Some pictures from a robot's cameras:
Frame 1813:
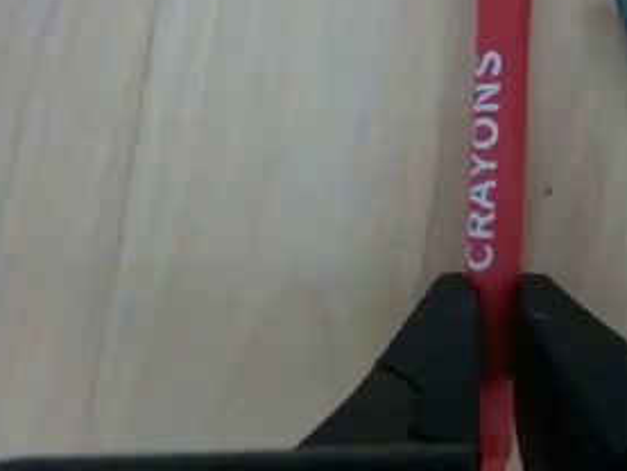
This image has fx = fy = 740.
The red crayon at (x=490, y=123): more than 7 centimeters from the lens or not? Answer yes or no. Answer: yes
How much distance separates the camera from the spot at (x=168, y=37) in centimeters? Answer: 11.5
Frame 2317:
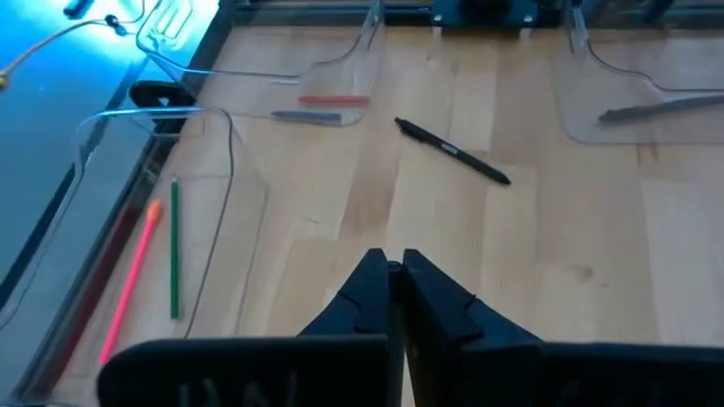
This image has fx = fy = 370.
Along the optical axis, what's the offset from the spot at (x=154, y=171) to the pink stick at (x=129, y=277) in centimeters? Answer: -5.9
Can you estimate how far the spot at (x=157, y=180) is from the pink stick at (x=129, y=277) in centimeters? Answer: 12.2
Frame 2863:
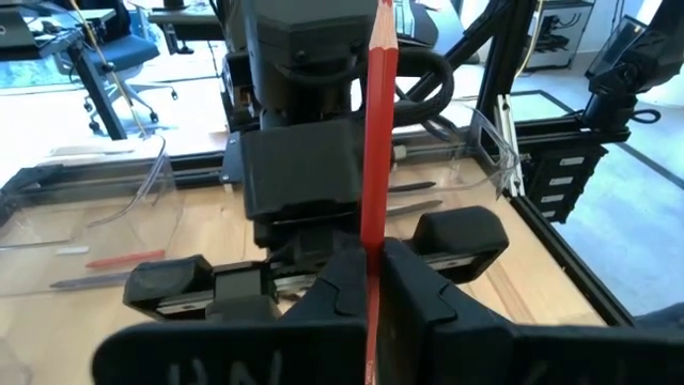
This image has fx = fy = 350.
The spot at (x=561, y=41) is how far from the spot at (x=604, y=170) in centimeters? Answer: 159.3
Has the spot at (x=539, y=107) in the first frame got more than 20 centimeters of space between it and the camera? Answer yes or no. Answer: no
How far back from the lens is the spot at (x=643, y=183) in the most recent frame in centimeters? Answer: 188.4
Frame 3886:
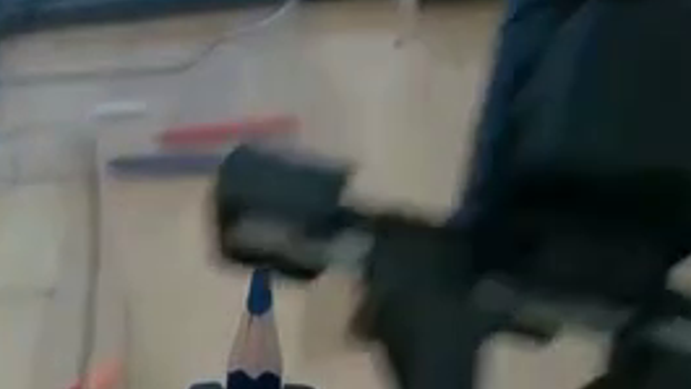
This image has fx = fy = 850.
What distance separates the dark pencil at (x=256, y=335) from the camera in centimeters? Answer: 10.3
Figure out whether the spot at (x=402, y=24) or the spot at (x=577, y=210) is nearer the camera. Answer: spot at (x=577, y=210)
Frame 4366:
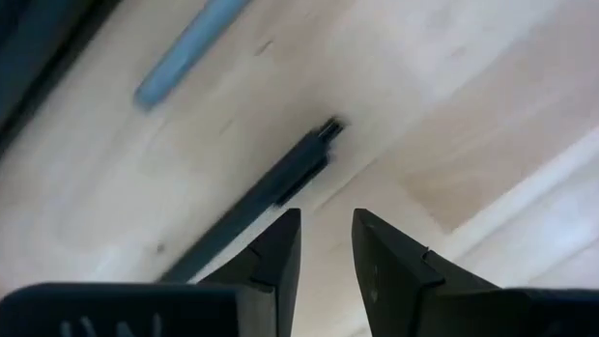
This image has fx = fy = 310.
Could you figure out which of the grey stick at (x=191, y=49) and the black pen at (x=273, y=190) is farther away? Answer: black pen
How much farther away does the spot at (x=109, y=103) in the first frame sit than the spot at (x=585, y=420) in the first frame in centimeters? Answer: 5.3
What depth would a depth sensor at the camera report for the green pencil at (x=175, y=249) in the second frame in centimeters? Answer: 39.2
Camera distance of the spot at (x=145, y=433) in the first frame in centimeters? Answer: 11.9
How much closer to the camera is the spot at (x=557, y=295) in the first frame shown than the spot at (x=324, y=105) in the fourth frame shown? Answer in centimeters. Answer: 45.2
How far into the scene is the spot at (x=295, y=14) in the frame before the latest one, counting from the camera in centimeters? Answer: 62.0
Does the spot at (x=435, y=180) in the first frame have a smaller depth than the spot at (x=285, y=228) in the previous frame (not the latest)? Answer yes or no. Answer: yes
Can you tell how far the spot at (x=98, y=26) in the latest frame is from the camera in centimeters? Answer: 10.1
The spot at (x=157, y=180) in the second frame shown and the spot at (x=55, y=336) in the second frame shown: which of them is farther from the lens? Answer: spot at (x=157, y=180) in the second frame shown
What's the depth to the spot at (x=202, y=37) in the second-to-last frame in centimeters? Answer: 61.0
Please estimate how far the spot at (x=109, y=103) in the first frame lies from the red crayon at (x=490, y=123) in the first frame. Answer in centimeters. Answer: 5.8
